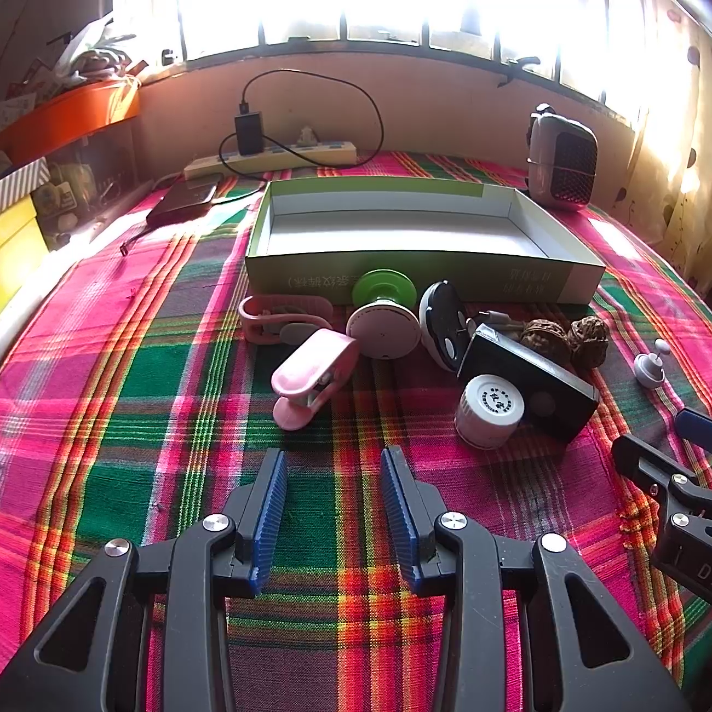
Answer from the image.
The width of the pink clip seen at [321, 364] is 2.4cm.
The actual distance between the green-and-white box seen at [321, 233] and the white cap seen at [489, 414] is close to 19.7cm.
The z-distance from the camera to the white cap is 11.9cm.
